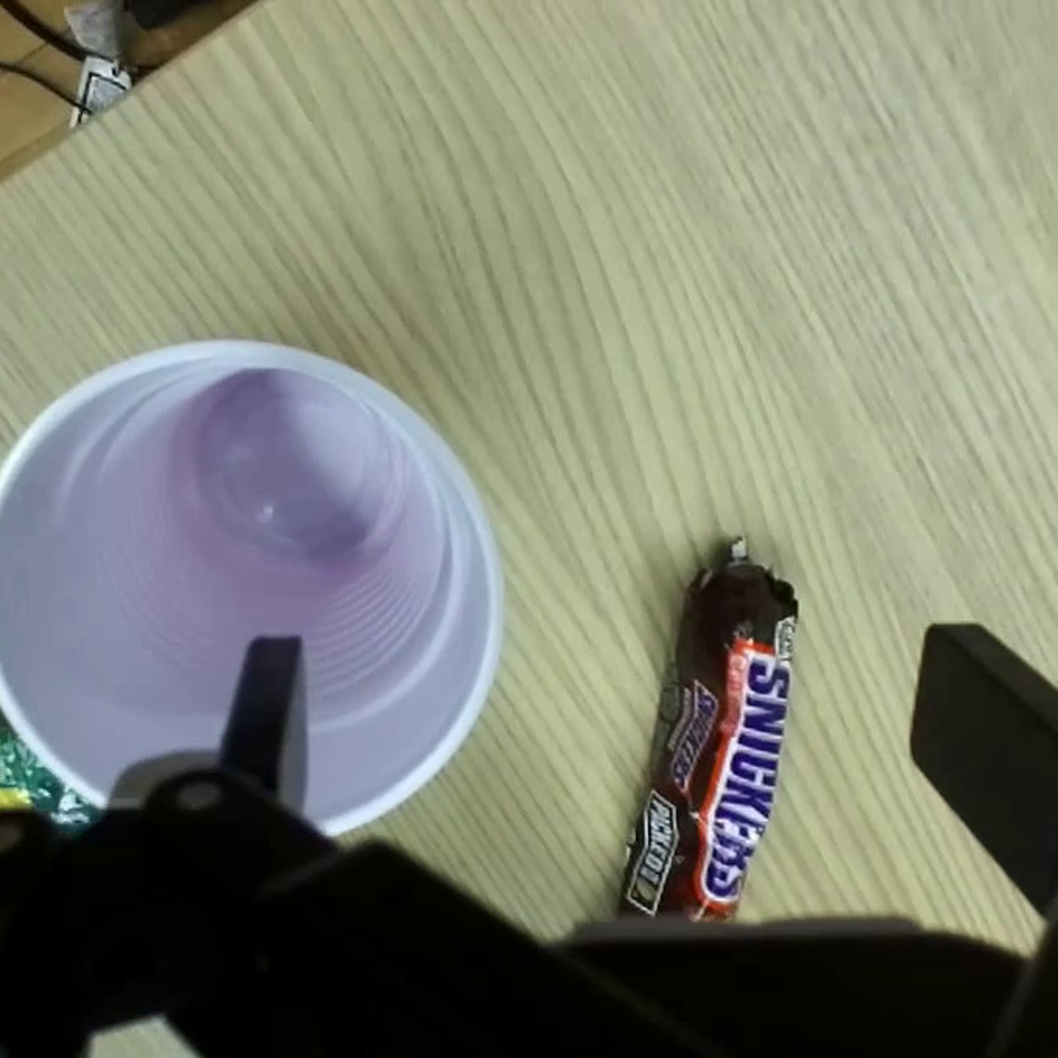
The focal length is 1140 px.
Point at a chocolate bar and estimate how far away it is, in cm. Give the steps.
Position in the image: (723, 703)
Endpoints: (658, 721), (782, 747)
Size in the image = sqrt((782 - 658)**2 + (747 - 721)**2) = 127 px
True size ~ 3.5 cm
Distance = focal length * true size / size in the image = 1140 * 3.5 / 127 = 31.4 cm
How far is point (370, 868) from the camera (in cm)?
9.7
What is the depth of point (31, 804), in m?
0.310
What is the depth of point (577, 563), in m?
0.318
